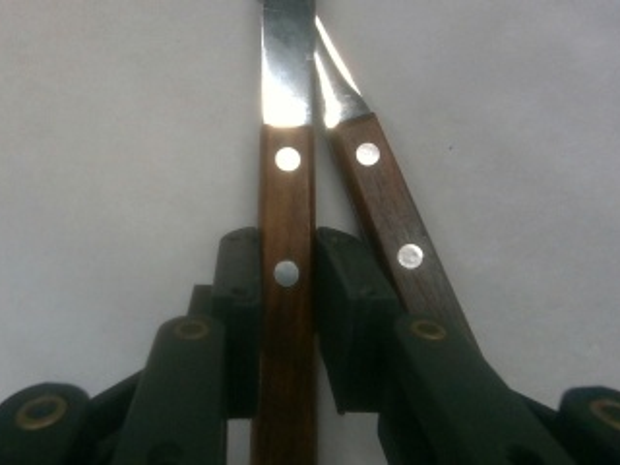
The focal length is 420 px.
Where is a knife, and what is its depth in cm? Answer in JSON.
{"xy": [281, 446], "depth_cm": 8.0}
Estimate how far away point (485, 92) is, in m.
0.112
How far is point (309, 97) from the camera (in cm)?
9.0
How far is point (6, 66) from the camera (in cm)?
12.6
